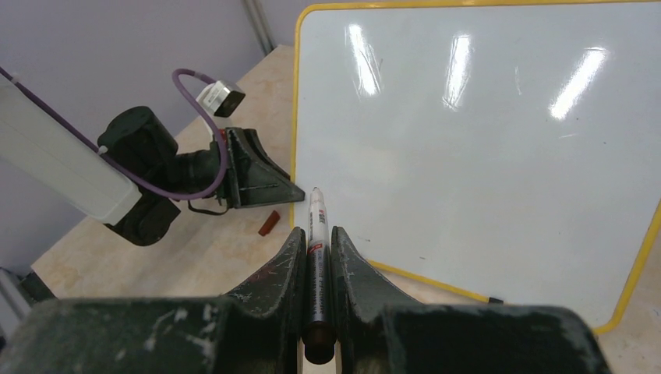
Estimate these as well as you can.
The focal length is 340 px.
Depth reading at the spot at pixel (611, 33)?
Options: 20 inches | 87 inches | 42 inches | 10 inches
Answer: 10 inches
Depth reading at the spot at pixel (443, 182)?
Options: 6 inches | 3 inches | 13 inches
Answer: 13 inches
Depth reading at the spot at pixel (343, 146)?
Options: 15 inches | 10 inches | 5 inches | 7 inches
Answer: 15 inches
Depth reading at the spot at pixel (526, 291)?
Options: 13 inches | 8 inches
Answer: 13 inches
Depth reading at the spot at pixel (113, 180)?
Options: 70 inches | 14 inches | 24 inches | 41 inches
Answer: 14 inches
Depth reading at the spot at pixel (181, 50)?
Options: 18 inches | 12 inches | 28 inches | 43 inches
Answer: 28 inches
